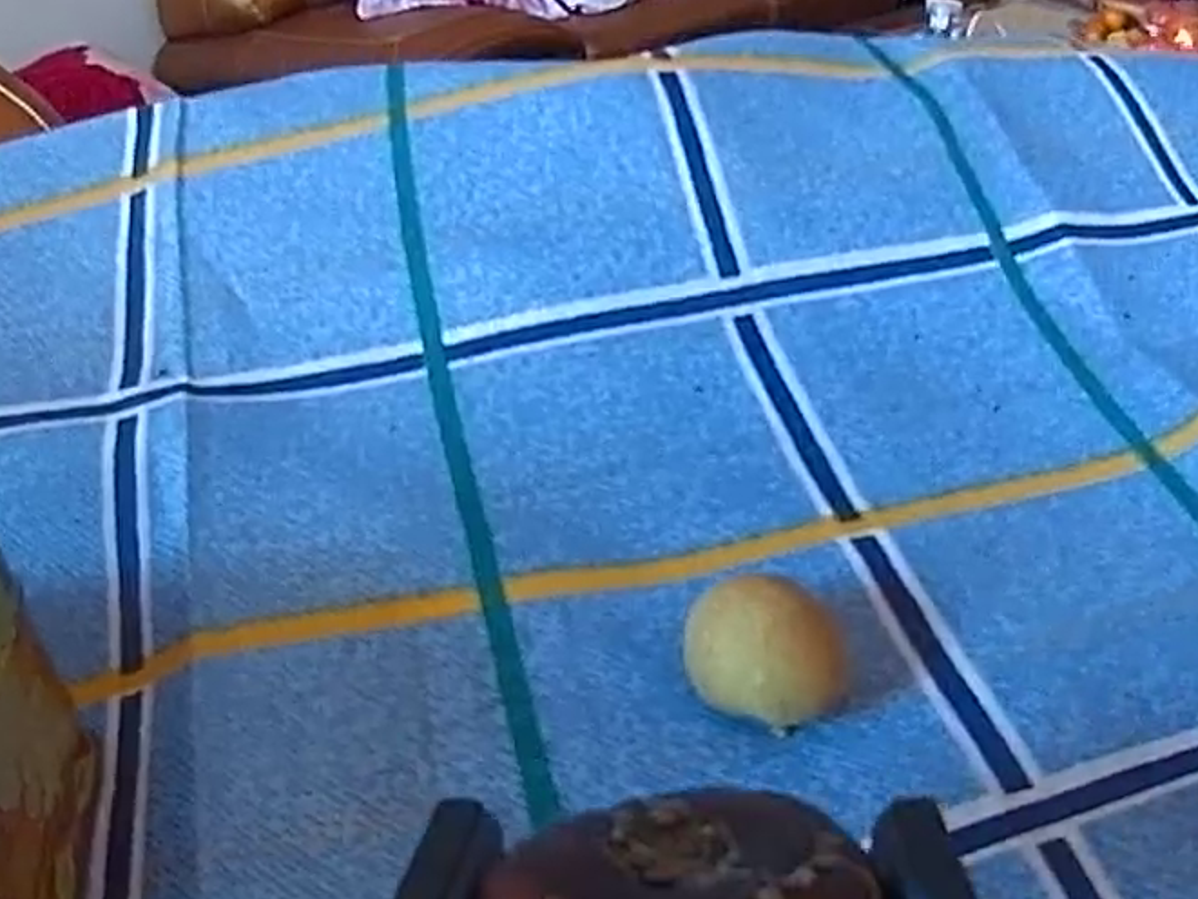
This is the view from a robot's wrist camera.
I'm curious, is the pale yellow fruit at (762, 640) wider than 10mm? Write 1 for yes and 0 for no. Answer: 1
To get the cloth at (1043, 354) to the pale yellow fruit at (762, 640), which way does it have to go in the frame: down or up? Answer: down
Destination is the pale yellow fruit at (762, 640). Moving the cloth at (1043, 354) there: closer to the camera or farther from the camera? Answer: closer
Judging by the photo, is the cloth at (1043, 354) more to the left or more to the right than the pale yellow fruit at (762, 640)? Answer: right
